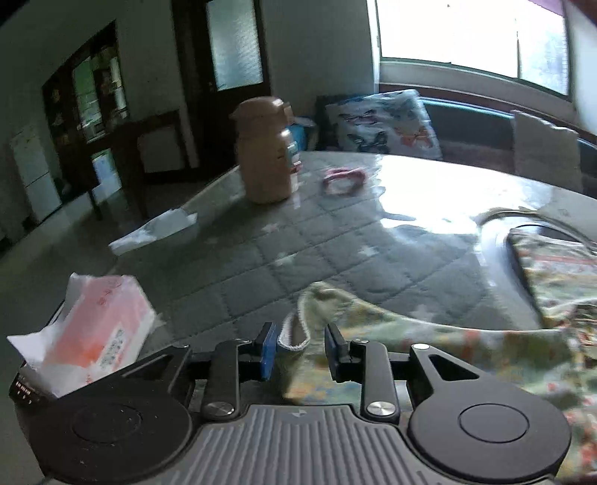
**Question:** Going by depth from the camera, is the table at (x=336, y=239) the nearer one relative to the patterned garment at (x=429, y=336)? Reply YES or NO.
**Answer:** NO

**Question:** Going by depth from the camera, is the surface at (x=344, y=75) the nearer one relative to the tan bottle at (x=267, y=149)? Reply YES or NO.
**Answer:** NO

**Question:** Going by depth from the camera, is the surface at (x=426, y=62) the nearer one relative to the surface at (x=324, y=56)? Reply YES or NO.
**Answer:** NO

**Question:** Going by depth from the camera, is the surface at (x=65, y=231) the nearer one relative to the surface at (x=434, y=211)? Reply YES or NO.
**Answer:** NO

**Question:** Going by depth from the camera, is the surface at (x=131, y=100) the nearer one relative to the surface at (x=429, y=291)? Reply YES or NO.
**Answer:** NO

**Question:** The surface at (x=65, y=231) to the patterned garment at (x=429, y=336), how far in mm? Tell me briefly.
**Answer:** 3472 millimetres

